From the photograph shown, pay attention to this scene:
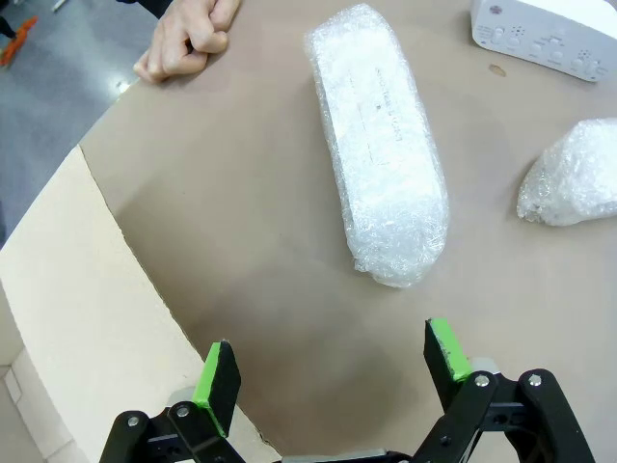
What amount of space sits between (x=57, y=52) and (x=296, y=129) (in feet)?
7.62

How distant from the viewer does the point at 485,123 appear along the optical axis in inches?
9.38

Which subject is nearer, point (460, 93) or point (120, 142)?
point (460, 93)

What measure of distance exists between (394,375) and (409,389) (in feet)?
0.05

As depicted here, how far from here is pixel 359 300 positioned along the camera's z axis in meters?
0.24

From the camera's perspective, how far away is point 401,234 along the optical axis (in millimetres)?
168

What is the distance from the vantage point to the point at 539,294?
0.22 m

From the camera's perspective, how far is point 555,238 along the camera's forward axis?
21.8 cm

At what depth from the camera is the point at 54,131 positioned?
1479mm

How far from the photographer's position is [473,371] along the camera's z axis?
0.318 ft

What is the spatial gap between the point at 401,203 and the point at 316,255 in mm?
98

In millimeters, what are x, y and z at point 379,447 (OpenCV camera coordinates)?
(55, 160, 225)

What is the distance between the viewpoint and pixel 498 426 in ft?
0.27

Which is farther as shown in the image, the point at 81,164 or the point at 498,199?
the point at 498,199

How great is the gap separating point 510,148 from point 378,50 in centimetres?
13.2

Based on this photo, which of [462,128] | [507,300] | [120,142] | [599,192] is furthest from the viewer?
[120,142]

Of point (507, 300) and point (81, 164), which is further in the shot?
point (507, 300)

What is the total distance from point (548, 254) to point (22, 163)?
2.28 m

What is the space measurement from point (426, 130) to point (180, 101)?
22.5 cm

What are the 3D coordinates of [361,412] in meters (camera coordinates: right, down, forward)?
(0.040, 0.131, 0.232)

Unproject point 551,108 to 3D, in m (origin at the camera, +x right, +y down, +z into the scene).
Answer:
(0.205, -0.105, 0.228)

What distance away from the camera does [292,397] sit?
0.24m

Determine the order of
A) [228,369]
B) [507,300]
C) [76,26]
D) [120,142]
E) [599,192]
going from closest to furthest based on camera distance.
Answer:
[228,369] < [599,192] < [507,300] < [120,142] < [76,26]
